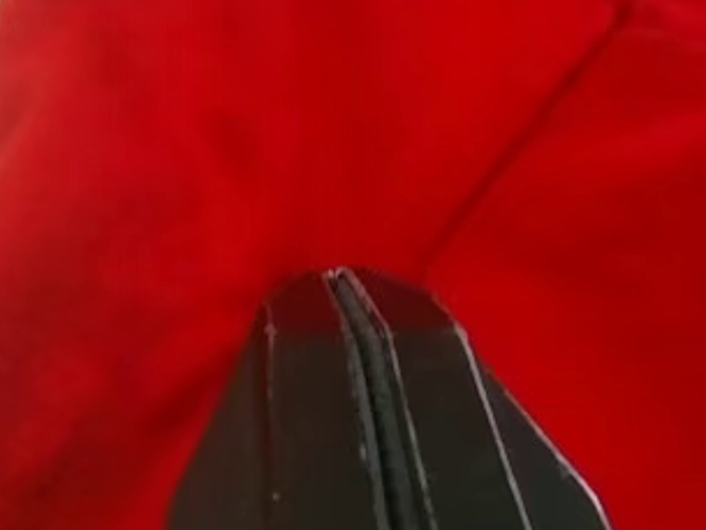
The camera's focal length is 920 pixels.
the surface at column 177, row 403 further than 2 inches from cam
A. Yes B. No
A. Yes
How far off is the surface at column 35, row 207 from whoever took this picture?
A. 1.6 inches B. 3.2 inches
B. 3.2 inches
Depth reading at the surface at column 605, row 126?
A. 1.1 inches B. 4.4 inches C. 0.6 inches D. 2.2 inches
B. 4.4 inches
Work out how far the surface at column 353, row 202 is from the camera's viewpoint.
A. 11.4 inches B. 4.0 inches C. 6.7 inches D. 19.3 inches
B. 4.0 inches
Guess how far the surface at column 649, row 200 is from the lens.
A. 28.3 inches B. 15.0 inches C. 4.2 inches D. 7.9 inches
C. 4.2 inches
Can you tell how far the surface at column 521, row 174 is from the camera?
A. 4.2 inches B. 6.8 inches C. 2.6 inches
A. 4.2 inches
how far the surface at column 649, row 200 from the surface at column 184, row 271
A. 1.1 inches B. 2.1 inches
B. 2.1 inches
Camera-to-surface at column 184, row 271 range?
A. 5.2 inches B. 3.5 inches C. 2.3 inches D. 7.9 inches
B. 3.5 inches
